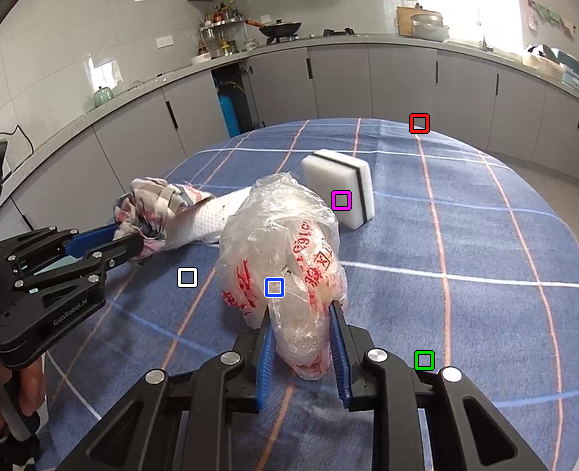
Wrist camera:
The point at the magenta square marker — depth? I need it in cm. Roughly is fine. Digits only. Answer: 19
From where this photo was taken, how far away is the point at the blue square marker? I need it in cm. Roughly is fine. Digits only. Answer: 11
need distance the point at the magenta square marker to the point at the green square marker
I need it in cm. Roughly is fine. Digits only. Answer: 13
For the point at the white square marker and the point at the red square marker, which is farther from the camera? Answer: point at the red square marker
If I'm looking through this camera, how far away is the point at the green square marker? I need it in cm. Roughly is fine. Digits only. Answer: 12
